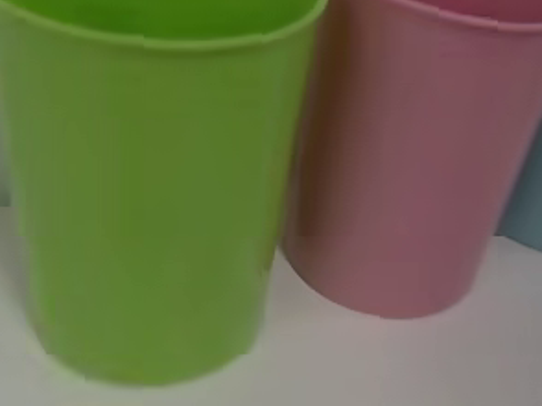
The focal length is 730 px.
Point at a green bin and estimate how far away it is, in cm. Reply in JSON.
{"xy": [150, 141], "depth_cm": 31.9}
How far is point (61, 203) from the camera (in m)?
0.346
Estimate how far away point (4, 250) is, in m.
0.495
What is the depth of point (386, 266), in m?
0.479
